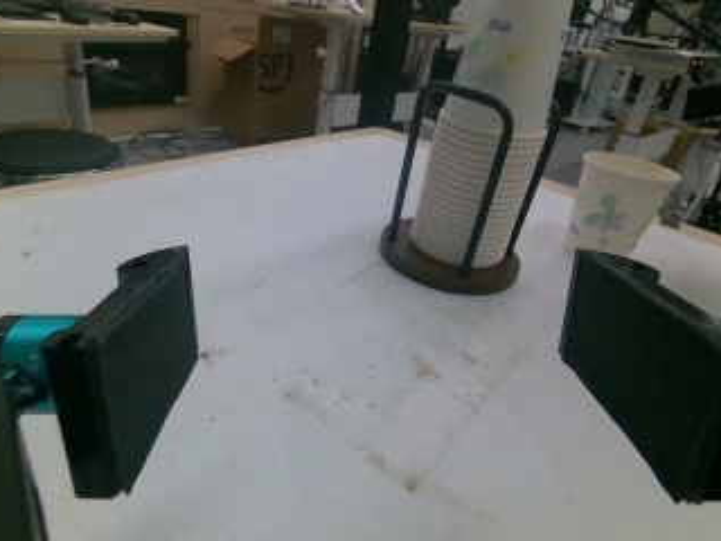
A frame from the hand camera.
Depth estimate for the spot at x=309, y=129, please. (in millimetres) Maybe 2901 mm.
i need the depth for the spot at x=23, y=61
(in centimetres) Somewhere near 181.9 cm.
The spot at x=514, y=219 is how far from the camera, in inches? Roughly 14.1 in from the viewpoint.
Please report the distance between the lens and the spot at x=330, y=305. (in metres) That's 0.305 m.
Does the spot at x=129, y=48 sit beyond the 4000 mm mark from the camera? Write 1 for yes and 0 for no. 0
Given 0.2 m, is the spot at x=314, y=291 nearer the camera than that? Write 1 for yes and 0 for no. 0
